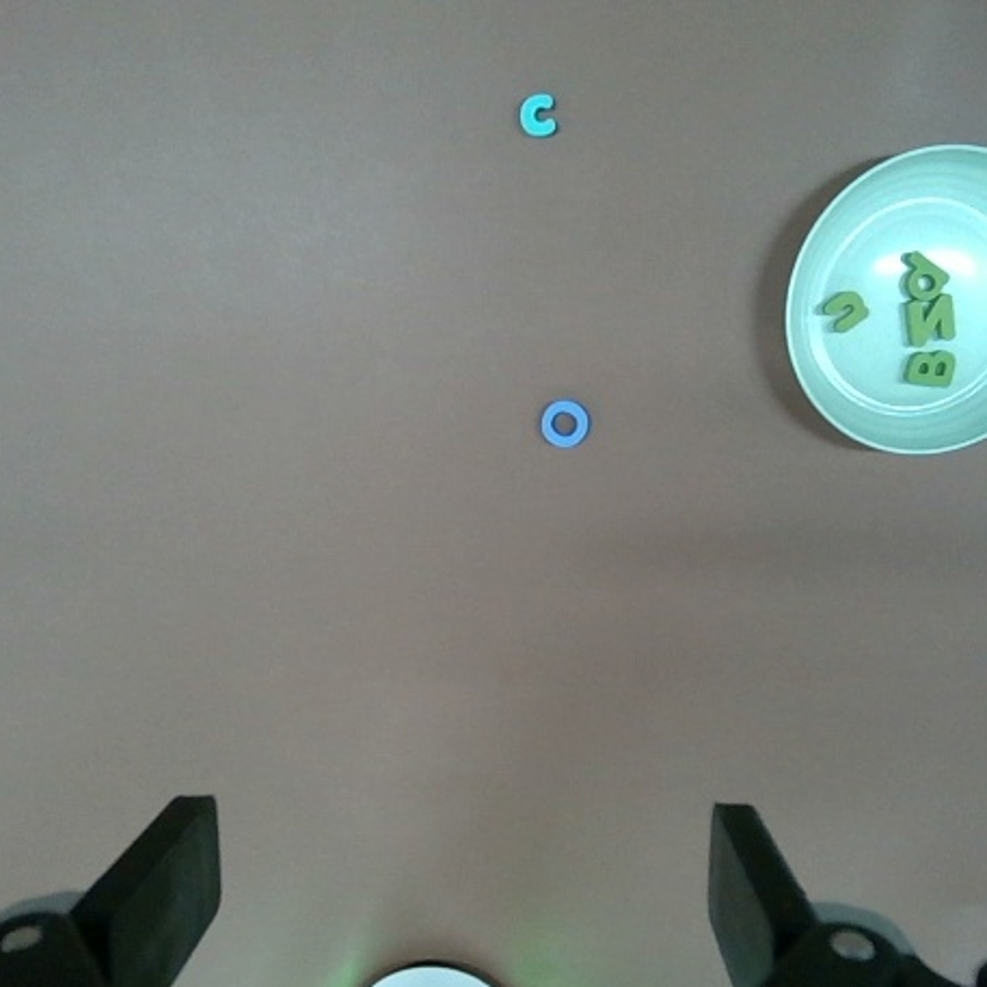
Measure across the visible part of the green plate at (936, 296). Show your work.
Physical span ≈ 19.8 cm
Edges: (936, 147), (936, 452)
Span in the image = 452 - 147 = 305 px
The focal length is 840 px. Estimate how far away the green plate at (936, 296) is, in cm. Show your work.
Depth = focal length · physical span / span in the image = 840 · 19.8 / 305 = 54.5 cm
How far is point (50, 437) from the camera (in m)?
0.601
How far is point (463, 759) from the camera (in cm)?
66.8
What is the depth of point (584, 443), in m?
0.601
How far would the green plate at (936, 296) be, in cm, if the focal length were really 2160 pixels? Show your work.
Depth = focal length · physical span / span in the image = 2160 · 19.8 / 305 = 140.2 cm
